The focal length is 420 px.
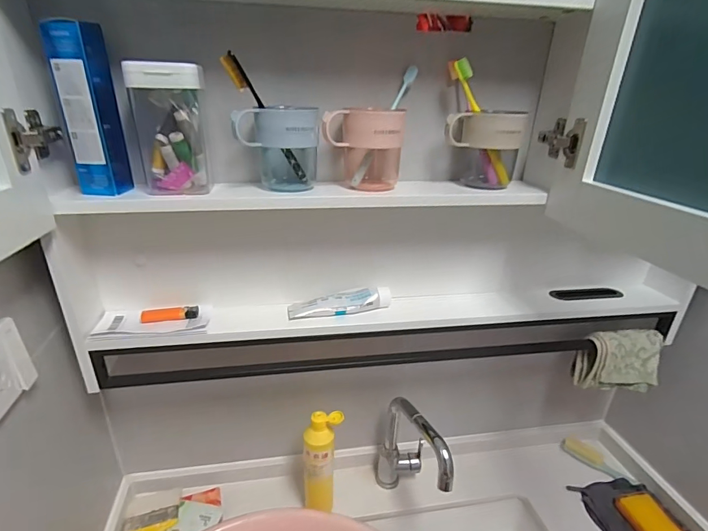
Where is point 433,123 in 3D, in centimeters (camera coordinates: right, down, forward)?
(11.8, -20.9, 65.5)

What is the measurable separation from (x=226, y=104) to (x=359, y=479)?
2.379ft

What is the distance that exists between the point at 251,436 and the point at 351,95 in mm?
672

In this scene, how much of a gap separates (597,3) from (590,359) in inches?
21.57

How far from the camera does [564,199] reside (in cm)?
58.3

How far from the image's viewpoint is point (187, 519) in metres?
0.721

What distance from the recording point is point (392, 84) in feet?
2.079

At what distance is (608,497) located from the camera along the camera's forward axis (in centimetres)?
79.2

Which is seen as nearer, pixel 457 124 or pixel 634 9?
pixel 634 9

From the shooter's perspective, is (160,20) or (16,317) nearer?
(16,317)

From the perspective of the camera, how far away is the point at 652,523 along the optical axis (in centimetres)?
73.2

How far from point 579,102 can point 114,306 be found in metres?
0.714

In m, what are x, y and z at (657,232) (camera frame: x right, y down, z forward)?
(0.320, -0.032, 0.456)

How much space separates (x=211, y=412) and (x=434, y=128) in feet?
2.168

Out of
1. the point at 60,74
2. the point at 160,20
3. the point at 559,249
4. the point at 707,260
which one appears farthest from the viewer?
the point at 559,249

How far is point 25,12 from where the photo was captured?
488 millimetres

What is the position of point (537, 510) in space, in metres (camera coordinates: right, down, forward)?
(0.356, 0.478, 0.780)

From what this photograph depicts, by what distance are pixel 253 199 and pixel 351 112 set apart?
0.178m

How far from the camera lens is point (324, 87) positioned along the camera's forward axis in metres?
0.650

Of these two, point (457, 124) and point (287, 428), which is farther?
point (287, 428)

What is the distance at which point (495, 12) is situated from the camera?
1.976 ft

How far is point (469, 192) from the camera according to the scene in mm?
670

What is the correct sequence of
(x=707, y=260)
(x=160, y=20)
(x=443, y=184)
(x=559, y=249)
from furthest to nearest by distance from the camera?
(x=559, y=249), (x=443, y=184), (x=160, y=20), (x=707, y=260)
